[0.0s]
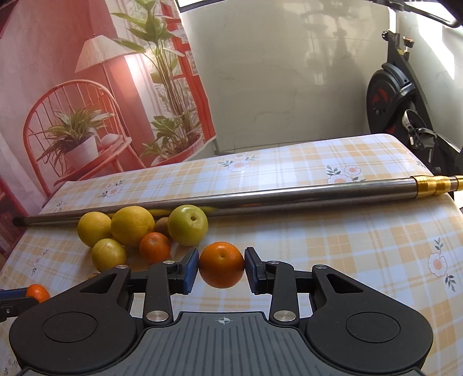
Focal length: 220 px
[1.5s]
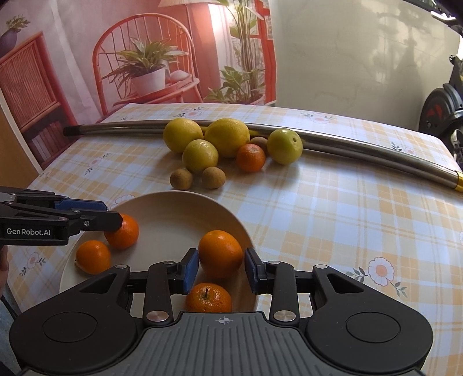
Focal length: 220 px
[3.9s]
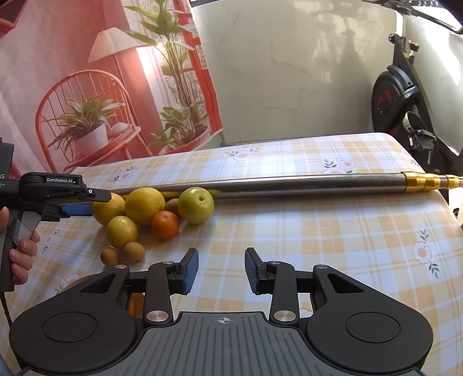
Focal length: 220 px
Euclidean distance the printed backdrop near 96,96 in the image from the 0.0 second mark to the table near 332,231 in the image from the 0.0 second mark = 858mm
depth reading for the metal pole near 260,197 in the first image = 250mm
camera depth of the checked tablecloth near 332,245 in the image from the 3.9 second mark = 212mm
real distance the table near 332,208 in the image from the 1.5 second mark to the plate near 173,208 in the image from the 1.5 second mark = 174mm
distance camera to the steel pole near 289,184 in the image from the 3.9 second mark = 270mm
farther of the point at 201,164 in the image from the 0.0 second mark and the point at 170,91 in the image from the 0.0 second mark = the point at 170,91 in the image from the 0.0 second mark
